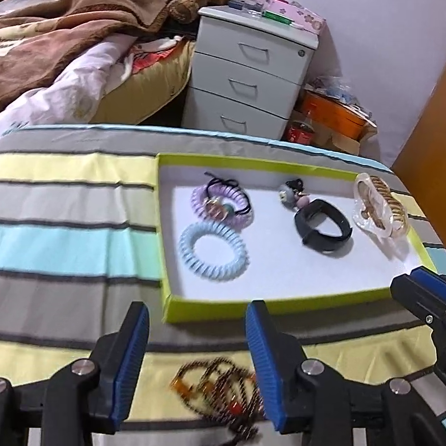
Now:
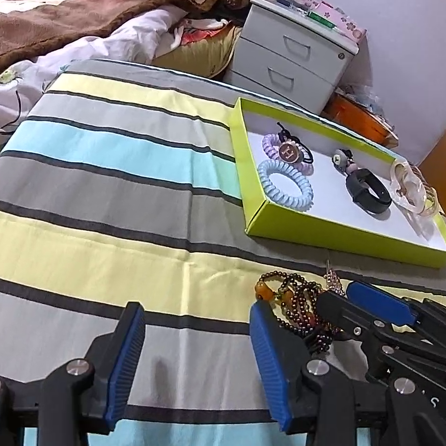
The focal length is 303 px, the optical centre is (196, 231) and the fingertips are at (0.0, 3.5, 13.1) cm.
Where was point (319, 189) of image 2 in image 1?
[257, 244]
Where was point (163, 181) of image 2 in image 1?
[78, 276]
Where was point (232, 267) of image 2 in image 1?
[147, 364]
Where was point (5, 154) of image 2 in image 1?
out of view
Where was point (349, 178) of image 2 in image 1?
[298, 216]
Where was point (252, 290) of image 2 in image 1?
[168, 387]
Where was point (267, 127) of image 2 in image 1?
[197, 178]
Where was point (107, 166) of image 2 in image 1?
[25, 268]
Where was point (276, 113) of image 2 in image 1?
[204, 161]
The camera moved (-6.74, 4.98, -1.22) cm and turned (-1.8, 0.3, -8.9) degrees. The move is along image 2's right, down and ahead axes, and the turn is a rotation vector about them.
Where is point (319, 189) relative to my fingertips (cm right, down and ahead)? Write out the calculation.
Same point in image 1: (257, 244)
Lens distortion: too large to triangulate
Depth by eye ≈ 27.4 cm
Right of the camera ≈ 11.9 cm
Down from the camera ≈ -4.1 cm
Offset = (right, down, depth) − fingertips = (11.9, -4.1, 27.4) − (0.0, 3.5, 13.1) = (11.9, -7.6, 14.3) cm
Would the fingertips close on that exact spot? no
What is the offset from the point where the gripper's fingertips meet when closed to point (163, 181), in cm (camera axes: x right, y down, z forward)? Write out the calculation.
Same point in image 1: (78, 276)
Lens distortion: too large to triangulate
Depth by eye ≈ 22.2 cm
Right of the camera = (x − centre x) × depth / focal length = (163 − 196) × 22.2 / 303 = -2.4 cm
Down from the camera = (y − centre y) × depth / focal length = (181 − 231) × 22.2 / 303 = -3.7 cm
Offset = (right, down, depth) − fingertips = (-2.4, -3.7, 22.2) − (0.0, 3.5, 13.1) = (-2.4, -7.2, 9.1) cm
Would the fingertips close on that exact spot? no
